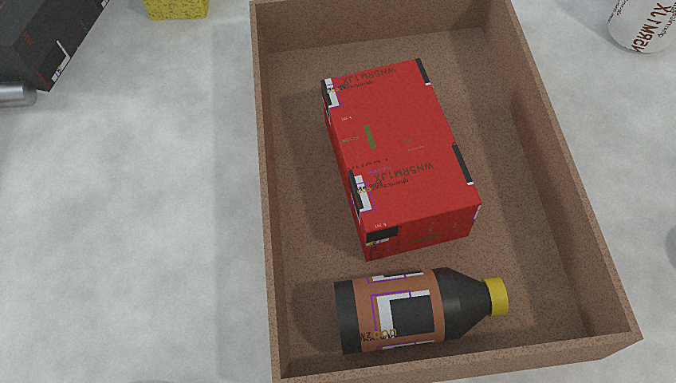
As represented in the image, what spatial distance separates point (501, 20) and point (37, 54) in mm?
490

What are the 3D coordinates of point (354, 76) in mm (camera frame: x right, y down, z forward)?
(15, -108, 496)

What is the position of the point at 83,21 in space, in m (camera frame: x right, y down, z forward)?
(-0.300, -0.199, 0.624)

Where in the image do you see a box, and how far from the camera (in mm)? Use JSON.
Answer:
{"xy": [398, 159], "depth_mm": 451}

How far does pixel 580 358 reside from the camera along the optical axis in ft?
1.365

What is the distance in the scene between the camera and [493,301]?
16.40 inches

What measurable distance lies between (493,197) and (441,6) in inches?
8.68

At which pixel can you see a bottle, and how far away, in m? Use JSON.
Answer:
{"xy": [414, 308], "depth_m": 0.402}

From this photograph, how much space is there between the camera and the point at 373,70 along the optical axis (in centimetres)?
49.8

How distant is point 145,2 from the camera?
2.023 ft

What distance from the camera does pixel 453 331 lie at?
1.337 ft

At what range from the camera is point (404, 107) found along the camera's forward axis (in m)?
0.476

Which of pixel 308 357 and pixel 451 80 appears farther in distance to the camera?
pixel 451 80

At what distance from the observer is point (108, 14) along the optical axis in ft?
2.134

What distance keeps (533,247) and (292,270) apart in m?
0.220

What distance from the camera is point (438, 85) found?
572mm

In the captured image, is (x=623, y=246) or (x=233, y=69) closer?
(x=623, y=246)

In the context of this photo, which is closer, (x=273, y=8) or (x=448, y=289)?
(x=448, y=289)

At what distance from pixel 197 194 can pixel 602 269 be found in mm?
366
